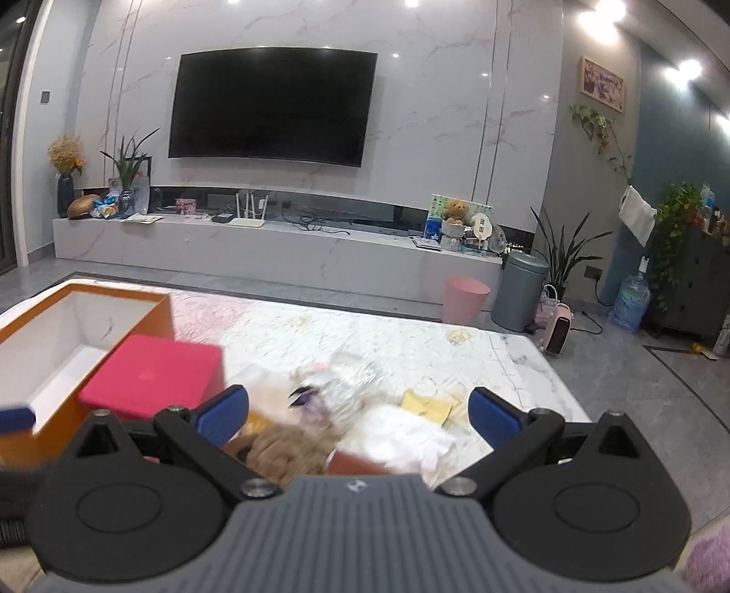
| point <247, 92> depth value (meters) | 1.56 |
| real distance point <167, 194> to point <247, 92> (meters) | 0.86 |
| camera depth of point <401, 198> (meters) | 1.92 |
| depth at point <549, 240> (meters) | 1.96 |
